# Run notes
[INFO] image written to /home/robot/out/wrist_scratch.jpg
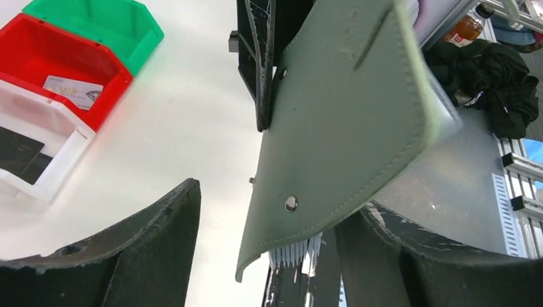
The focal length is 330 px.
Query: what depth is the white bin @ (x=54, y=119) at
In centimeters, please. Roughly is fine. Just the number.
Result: 47
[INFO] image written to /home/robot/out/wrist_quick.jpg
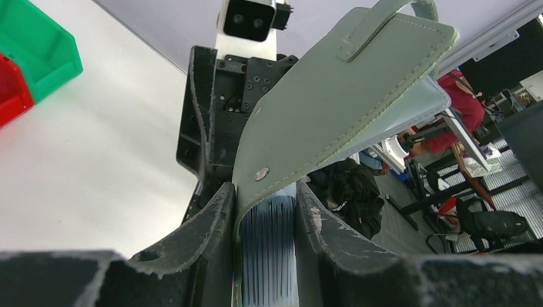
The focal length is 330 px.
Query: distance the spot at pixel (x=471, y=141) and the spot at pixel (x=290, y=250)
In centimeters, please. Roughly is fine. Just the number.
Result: 109
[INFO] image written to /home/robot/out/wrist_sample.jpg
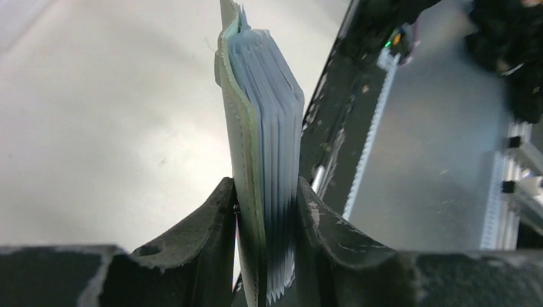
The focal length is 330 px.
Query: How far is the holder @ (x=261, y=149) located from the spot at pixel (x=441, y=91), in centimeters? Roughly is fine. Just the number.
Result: 66
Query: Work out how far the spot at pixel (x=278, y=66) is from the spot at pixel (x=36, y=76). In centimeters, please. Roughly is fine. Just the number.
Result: 32
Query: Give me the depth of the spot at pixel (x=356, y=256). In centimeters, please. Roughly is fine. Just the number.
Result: 7
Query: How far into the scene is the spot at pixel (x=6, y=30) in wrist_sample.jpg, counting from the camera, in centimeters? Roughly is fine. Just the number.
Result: 29
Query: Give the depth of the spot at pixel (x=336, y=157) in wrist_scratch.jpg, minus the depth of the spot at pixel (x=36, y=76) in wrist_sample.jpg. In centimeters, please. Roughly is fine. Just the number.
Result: -22
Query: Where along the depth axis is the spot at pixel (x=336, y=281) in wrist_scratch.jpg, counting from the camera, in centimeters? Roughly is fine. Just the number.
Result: 53
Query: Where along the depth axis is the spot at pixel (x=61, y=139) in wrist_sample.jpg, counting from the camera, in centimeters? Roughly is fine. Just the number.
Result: 33
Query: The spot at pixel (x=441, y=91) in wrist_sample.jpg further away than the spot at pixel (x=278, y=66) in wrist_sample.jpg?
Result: Yes.
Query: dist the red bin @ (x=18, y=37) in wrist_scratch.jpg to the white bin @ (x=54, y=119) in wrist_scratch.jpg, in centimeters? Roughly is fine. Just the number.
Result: 16
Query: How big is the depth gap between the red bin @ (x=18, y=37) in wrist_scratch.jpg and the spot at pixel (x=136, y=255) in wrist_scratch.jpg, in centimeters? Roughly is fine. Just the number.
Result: 43
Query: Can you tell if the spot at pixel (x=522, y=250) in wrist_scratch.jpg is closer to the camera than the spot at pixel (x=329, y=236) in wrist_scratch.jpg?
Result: No.
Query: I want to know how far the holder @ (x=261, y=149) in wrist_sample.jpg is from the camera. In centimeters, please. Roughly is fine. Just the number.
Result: 10
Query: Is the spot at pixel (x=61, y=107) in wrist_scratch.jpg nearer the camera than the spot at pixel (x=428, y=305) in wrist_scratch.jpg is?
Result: No.
